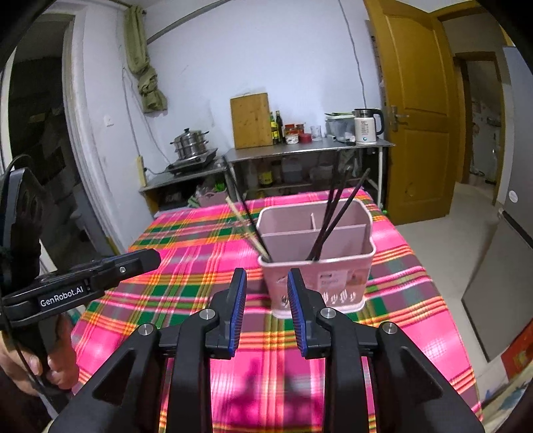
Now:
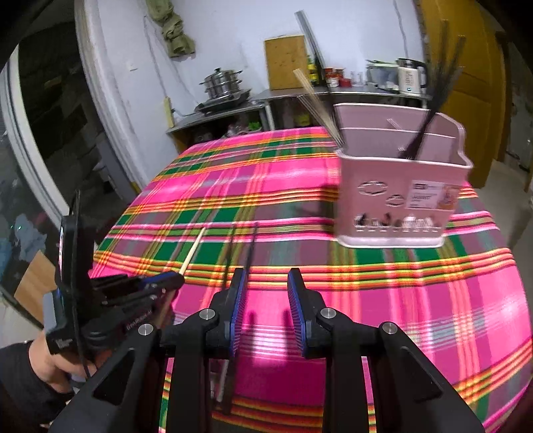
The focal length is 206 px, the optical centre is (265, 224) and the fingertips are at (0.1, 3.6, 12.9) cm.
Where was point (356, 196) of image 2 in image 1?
[277, 287]
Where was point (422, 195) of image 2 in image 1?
[330, 280]
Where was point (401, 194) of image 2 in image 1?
[312, 282]
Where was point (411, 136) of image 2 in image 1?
[315, 240]
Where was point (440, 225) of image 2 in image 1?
[355, 295]
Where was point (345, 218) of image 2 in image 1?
[274, 299]
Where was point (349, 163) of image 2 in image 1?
[266, 268]
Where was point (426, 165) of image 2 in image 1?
[327, 262]
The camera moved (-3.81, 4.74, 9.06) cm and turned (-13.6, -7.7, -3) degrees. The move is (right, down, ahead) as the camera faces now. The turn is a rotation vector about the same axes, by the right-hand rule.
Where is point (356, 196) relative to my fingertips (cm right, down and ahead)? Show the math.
Same point in image 1: (277, 287)
Lens distortion: too large to triangulate
Estimated depth ≈ 18.2 cm
Right of the camera ≈ 8.8 cm
Down from the camera ≈ -2.6 cm
Offset = (right, down, depth) − fingertips = (8.8, -2.6, 18.2) − (0.1, 3.6, 12.9) = (8.7, -6.2, 5.3) cm
Is that point where the fingertips would close? no
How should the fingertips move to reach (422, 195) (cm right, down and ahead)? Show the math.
Same point in image 1: (330, 280)
Lens distortion: too large to triangulate
Estimated depth ≈ 15.5 cm
Right of the camera ≈ 15.3 cm
Down from the camera ≈ -2.8 cm
Offset = (right, down, depth) − fingertips = (15.3, -2.8, 15.5) − (0.1, 3.6, 12.9) = (15.2, -6.4, 2.6) cm
Is that point where the fingertips would close? no
